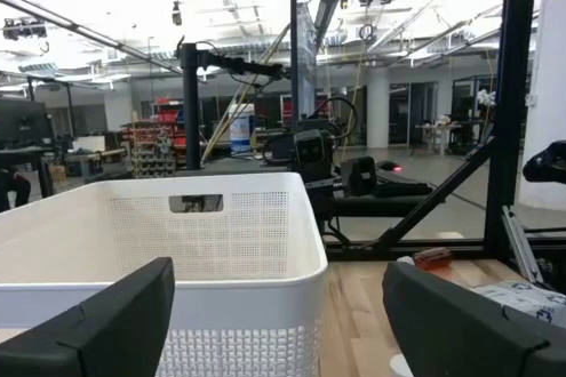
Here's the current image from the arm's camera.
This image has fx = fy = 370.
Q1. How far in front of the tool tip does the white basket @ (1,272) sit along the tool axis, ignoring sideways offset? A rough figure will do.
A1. 20 cm

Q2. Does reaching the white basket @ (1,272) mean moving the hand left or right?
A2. left

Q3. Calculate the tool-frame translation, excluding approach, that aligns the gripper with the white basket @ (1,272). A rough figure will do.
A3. left by 23 cm and down by 11 cm

